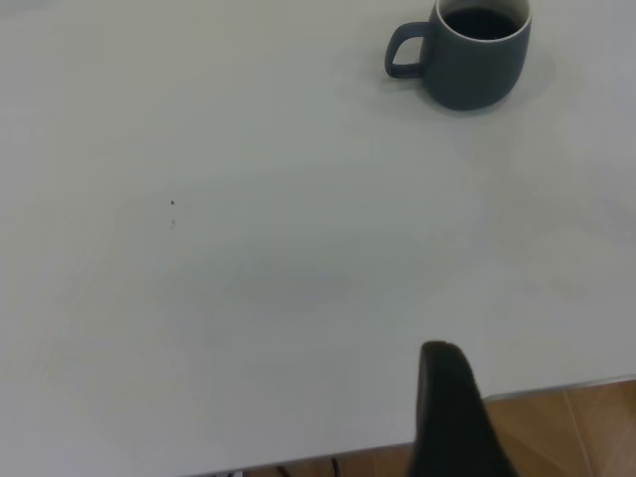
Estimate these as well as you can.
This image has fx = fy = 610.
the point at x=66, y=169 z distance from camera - 22.4 inches.
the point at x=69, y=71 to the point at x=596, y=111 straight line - 20.3 inches.
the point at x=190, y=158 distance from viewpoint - 22.4 inches.
